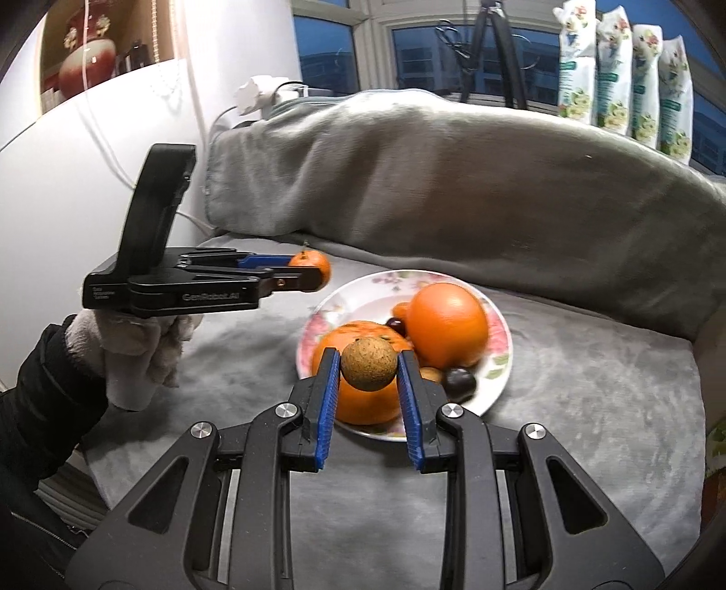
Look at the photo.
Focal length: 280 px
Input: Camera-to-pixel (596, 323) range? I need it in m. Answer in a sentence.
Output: The camera is 0.224 meters from pixel (596, 323).
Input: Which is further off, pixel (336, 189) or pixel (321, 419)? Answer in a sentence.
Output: That's pixel (336, 189).
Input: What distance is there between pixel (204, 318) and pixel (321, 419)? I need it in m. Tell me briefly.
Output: 0.306 meters
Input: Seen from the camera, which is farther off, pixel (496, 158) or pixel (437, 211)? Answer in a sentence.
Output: I'd go with pixel (437, 211).
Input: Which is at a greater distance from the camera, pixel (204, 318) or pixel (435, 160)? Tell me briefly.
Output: pixel (204, 318)
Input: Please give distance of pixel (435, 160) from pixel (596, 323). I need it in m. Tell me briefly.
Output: Around 0.245 meters.
